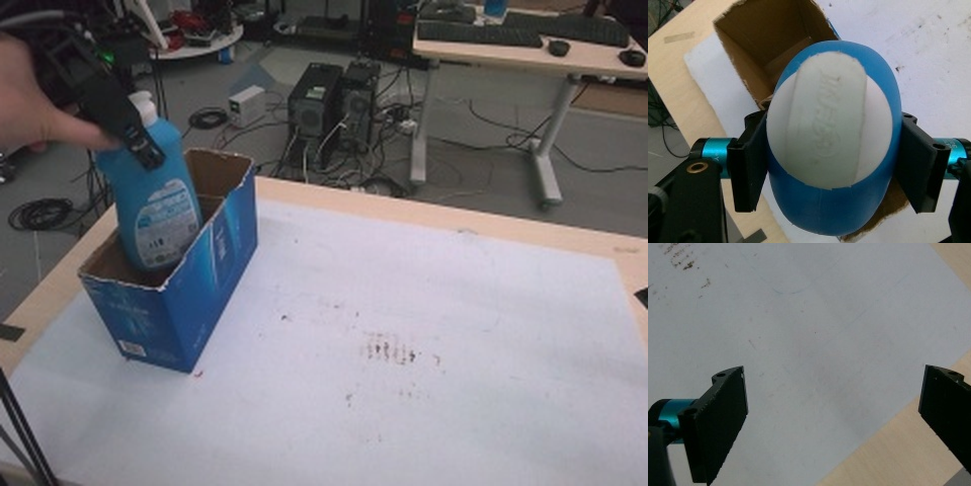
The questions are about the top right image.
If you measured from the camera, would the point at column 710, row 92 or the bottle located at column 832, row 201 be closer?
The bottle located at column 832, row 201
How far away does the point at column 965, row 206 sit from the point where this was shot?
Around 6.5 cm
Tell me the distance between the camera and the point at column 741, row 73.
Around 21.2 cm
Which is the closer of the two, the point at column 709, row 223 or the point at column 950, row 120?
The point at column 709, row 223
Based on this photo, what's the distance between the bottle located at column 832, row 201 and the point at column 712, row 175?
Around 4.5 cm
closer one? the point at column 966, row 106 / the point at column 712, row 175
The point at column 712, row 175
